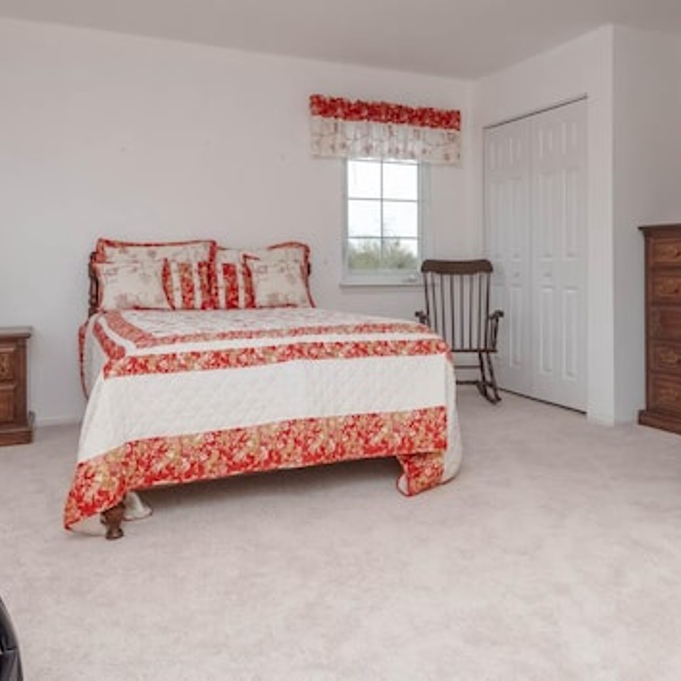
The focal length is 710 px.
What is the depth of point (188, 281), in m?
4.24
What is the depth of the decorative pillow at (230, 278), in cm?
436.7
